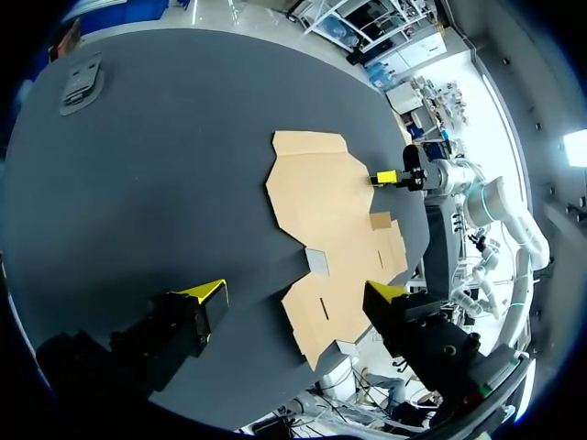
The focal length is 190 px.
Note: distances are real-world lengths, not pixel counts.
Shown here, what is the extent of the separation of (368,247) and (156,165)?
38.3 centimetres

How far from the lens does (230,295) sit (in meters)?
0.201

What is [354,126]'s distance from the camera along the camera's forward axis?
0.431 metres

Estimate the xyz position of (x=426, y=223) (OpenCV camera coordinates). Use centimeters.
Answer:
(54.6, 3.4, 67.7)

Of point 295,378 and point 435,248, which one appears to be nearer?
point 295,378

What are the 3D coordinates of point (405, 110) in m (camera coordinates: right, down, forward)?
(2.233, -2.114, 3.027)

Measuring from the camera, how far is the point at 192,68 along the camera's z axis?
20.4 centimetres

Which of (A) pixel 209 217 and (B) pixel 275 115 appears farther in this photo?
(B) pixel 275 115

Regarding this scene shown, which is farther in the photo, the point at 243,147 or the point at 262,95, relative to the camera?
the point at 262,95

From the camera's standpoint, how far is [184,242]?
0.181 meters

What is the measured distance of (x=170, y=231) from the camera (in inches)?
6.82

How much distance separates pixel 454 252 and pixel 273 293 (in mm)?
1693

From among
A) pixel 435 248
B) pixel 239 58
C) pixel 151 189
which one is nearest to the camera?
pixel 151 189

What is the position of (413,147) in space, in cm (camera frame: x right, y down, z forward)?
(28.6, -16.5, 38.6)

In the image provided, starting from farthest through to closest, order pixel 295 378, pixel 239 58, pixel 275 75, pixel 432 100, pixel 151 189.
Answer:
pixel 432 100, pixel 275 75, pixel 239 58, pixel 295 378, pixel 151 189

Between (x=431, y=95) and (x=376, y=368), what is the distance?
506.3 cm

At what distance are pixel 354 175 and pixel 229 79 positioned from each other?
0.300 metres

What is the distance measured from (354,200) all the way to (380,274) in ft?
0.579

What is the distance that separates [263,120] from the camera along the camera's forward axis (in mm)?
269

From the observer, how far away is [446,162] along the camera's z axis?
0.376m

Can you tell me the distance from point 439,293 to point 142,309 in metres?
1.632

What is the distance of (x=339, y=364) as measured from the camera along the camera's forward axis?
0.843 metres

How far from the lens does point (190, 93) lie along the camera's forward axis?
0.661 ft
